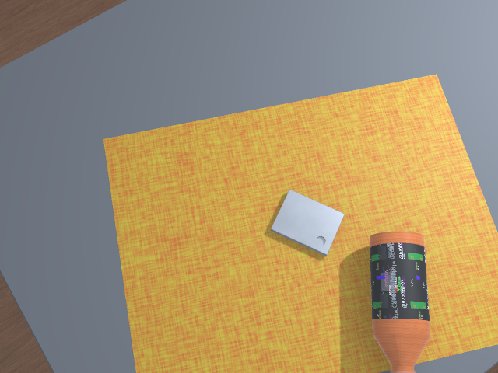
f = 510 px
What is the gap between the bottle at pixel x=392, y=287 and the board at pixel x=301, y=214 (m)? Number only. 0.044
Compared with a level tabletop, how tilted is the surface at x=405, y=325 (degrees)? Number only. 8
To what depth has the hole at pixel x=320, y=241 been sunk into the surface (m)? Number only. 0.003
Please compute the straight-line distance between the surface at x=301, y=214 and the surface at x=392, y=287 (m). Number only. 0.157
